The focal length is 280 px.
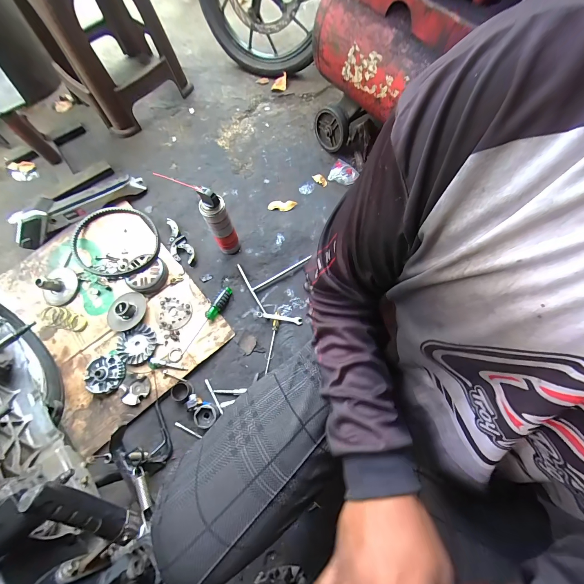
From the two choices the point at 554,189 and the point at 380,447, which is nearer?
the point at 554,189

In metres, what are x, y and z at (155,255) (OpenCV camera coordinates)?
(-0.409, -0.110, 0.834)

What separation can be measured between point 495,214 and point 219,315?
2.393 ft

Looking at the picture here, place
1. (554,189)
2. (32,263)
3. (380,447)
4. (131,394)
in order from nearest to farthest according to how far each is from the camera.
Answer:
(554,189)
(380,447)
(131,394)
(32,263)

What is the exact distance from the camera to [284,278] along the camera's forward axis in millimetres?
845

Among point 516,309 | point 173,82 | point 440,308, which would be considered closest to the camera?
point 516,309

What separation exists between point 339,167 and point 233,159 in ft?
1.250

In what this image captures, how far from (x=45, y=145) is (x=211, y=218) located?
2.318ft

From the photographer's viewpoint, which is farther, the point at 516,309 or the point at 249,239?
the point at 249,239

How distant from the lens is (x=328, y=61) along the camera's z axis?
0.769 meters

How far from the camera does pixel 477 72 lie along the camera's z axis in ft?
0.478

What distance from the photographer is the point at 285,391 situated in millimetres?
409

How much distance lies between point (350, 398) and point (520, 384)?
157mm

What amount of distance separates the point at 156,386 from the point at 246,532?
52.5 centimetres

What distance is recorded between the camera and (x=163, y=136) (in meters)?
1.018

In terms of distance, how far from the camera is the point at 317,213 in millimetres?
914

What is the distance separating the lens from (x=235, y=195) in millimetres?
945

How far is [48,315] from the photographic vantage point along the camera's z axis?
80.3cm

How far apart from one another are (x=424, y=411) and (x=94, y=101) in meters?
1.321

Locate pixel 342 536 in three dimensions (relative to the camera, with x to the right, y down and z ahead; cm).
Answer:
(4.8, 23.2, 26.4)

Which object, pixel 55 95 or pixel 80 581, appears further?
pixel 55 95

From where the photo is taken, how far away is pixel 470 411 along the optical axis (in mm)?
240

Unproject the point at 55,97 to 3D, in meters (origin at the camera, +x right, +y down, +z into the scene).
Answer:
(-0.942, -0.774, 1.108)
